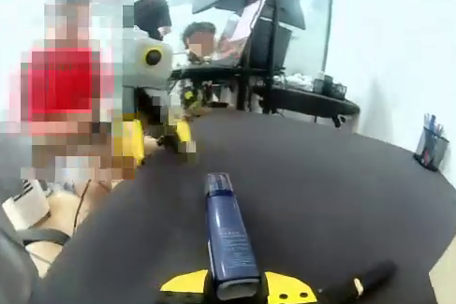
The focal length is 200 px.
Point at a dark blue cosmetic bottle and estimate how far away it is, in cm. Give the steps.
Pixel: (228, 234)
Endpoints: (208, 241), (245, 230)
Size in pixels = √((245 − 208)² + (241 − 230)²) = 39 px
True size ≈ 2.5 cm
Depth = focal length × true size / size in pixels = 200 × 2.5 / 39 = 12.8 cm
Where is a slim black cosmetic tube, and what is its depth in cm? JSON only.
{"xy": [359, 285], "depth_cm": 11.1}
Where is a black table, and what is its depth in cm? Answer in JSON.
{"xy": [316, 202], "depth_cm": 21.2}
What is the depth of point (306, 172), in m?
0.265
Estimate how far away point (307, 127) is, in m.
0.450
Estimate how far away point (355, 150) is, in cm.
36.4
